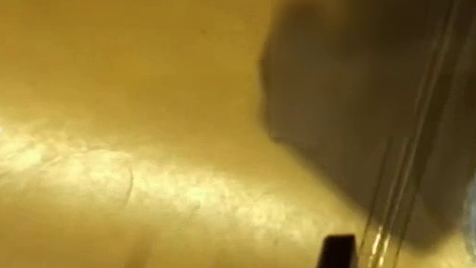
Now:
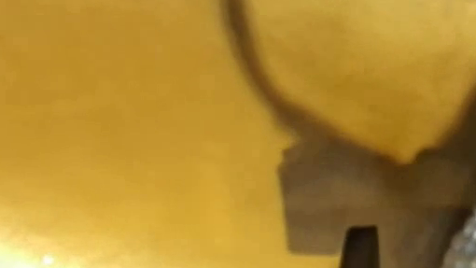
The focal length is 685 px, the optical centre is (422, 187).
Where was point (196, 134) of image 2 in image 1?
[123, 1]
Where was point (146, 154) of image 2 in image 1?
[76, 22]
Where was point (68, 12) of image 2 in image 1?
out of view
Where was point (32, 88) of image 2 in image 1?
out of view
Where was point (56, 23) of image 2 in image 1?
out of view
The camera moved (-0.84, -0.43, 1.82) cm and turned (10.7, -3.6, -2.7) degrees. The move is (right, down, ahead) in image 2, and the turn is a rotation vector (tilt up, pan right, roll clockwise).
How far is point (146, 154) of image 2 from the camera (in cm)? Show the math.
Same point in image 1: (76, 22)
Lens distortion: small
Without the rotation = (76, 22) rotated by (-10.7, 3.6, 2.7) degrees = (142, 142)
Parallax in y = 142 - 154 = -12 px
Pixels from centre = 142 - 187 = -45 px
Depth = (focal length * move down - pixels from centre * move ahead) / parallax = (685 * (-0.43) - (-45) * 1.82) / (-12) = (-294.55 - (-81.9)) / (-12) = -212.65 / (-12) = 17.7 cm
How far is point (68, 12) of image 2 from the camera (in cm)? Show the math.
Same point in image 1: out of view, so can't triangulate
Estimated depth: about 15.5 cm
